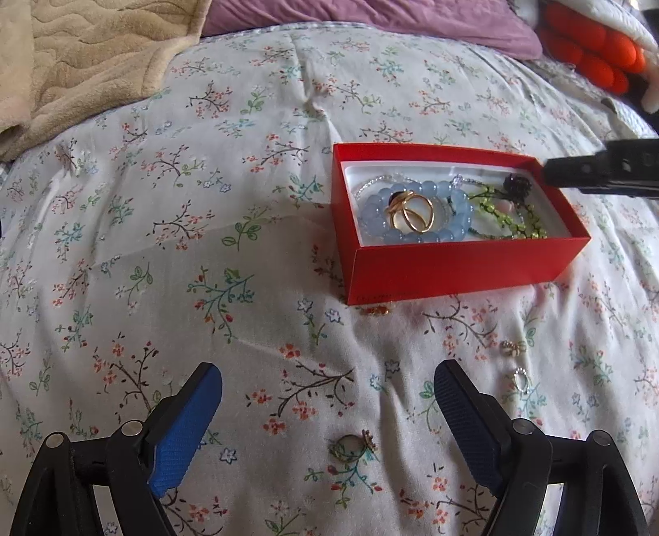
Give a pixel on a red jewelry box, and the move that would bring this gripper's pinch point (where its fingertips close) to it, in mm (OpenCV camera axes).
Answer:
(461, 264), offset (77, -42, 34)

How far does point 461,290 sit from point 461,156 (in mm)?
104

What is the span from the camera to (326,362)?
0.167 metres

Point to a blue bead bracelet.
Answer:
(416, 237)

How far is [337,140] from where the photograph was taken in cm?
26.7

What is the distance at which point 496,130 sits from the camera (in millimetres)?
302

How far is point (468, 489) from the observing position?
0.426ft

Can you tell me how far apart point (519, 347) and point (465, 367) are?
1.88 inches

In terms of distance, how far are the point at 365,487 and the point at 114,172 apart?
15.09 inches

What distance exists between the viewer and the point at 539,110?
33.5cm

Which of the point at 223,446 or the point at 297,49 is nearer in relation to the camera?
the point at 223,446

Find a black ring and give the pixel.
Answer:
[517, 186]

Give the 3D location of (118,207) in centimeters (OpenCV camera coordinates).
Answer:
(-20.3, -6.7, 23.3)

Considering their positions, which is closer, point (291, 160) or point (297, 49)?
point (291, 160)

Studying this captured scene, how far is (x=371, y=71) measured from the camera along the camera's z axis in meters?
0.320

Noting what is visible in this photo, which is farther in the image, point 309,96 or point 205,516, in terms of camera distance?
point 309,96

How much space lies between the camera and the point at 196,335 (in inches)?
6.75

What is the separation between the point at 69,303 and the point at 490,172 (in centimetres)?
36.8

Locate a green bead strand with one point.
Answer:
(511, 223)

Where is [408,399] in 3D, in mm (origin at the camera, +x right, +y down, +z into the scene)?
(45, 70, 161)

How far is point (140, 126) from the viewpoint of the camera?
29.4cm

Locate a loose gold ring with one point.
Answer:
(352, 445)
